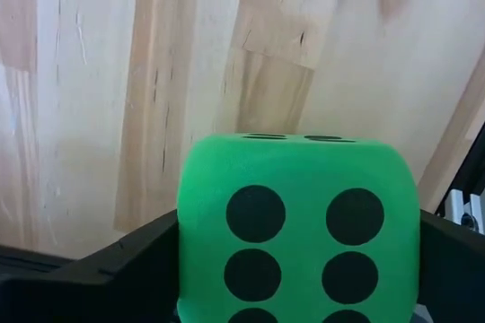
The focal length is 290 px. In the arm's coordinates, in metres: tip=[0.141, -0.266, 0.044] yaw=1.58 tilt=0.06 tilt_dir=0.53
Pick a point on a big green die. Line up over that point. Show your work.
Big green die: pixel (297, 234)
Going straight down, the gripper lands at: (298, 214)
Gap right in the image ~ -0.003 m
Gap up in the image ~ 0.010 m (as if seen from straight overhead; perspective puts the point's pixel below the landing spot)
Image right, in the arm's axes = (cos(yaw), sin(yaw)) = (cos(1.58), sin(1.58)) = (-0.009, 1.000)
Image up, in the arm's axes = (-sin(yaw), cos(yaw)) = (-1.000, -0.009)
Move = gap right * image right + gap up * image up = -0.003 * (-0.009, 1.000) + 0.010 * (-1.000, -0.009) = (-0.010, -0.003) m
Target = tip + move = (0.141, -0.266) + (-0.010, -0.003) = (0.131, -0.269) m
Distance to move = sqrt((-0.010)**2 + (-0.003)**2) = 0.010 m
Lined up already (within 0.02 m)? 0.010 < 0.02, so yes
